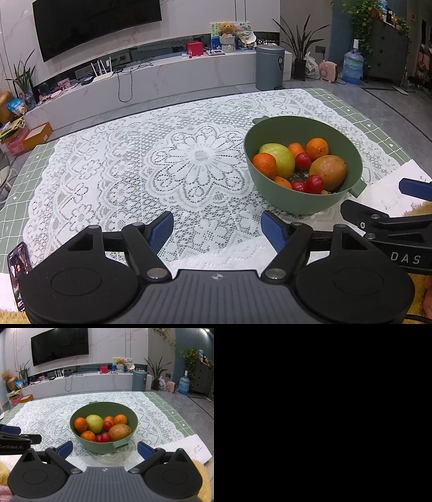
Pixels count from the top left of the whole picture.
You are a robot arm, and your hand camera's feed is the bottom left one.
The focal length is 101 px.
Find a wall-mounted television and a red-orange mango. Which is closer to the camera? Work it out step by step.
Wall-mounted television: at (59, 345), depth ≈ 134.8 cm
Red-orange mango: at (119, 432), depth ≈ 27.2 cm
Depths: 27.2 < 134.8
Answer: red-orange mango
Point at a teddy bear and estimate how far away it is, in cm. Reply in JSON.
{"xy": [121, 361], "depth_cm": 169.4}
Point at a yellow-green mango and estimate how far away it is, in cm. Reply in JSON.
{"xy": [94, 423], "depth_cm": 31.5}
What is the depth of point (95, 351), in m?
1.585
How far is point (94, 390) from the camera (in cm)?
180.4
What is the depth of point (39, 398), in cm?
172.7
